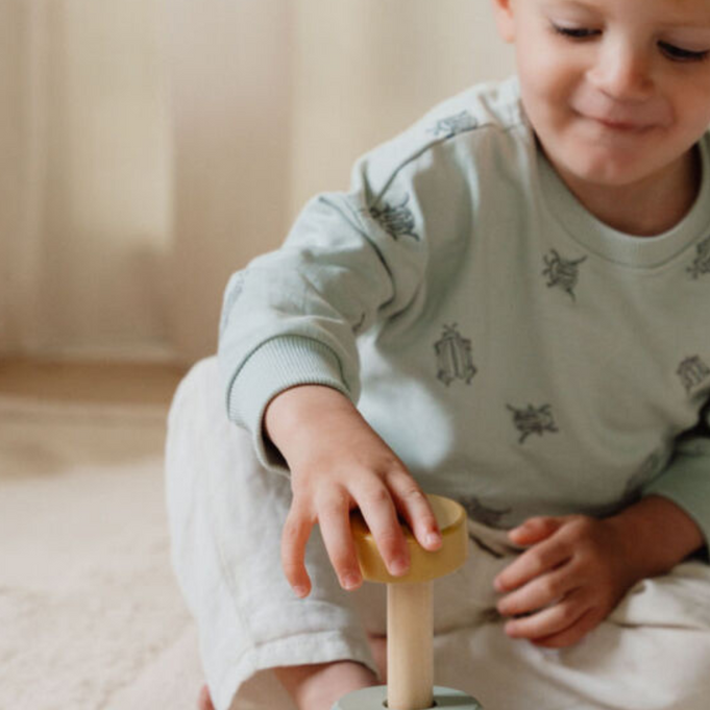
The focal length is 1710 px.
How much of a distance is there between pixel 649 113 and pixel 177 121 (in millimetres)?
1089

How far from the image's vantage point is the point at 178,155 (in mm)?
1917

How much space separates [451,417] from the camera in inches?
38.6

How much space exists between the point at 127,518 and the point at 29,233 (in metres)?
0.69

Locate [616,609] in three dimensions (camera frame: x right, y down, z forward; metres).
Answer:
(0.15, 0.14, 0.97)

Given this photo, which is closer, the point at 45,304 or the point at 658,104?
the point at 658,104

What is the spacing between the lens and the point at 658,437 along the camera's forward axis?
1.03 meters

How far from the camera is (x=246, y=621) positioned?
87 centimetres

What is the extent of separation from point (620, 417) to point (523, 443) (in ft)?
0.21

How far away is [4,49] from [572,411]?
1.19 metres

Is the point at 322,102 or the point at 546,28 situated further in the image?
the point at 322,102

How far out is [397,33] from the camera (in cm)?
192

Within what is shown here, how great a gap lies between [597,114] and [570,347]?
15 centimetres

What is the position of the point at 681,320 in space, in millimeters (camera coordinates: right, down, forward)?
(192, -20, 1003)

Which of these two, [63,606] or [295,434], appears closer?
[295,434]

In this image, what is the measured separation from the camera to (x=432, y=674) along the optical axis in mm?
778

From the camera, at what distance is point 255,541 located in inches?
35.1

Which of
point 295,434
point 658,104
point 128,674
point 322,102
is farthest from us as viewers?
point 322,102

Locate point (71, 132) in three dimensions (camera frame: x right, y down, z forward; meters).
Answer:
(-0.33, -0.26, 2.00)

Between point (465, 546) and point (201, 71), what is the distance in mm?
1292

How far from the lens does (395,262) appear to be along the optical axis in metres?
0.92

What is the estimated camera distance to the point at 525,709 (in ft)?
3.08

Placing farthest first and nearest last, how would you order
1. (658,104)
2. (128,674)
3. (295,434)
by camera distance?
1. (128,674)
2. (658,104)
3. (295,434)
